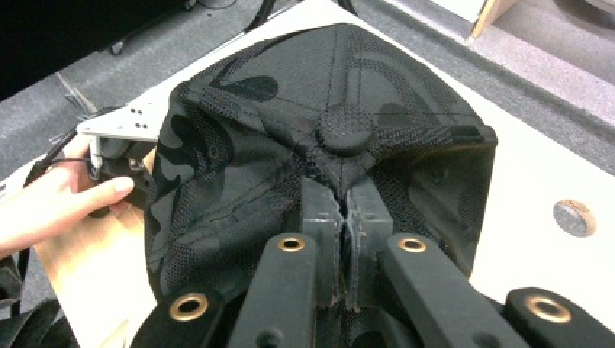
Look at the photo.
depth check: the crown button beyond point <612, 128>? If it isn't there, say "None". No.
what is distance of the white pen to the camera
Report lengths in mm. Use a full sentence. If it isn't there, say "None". None
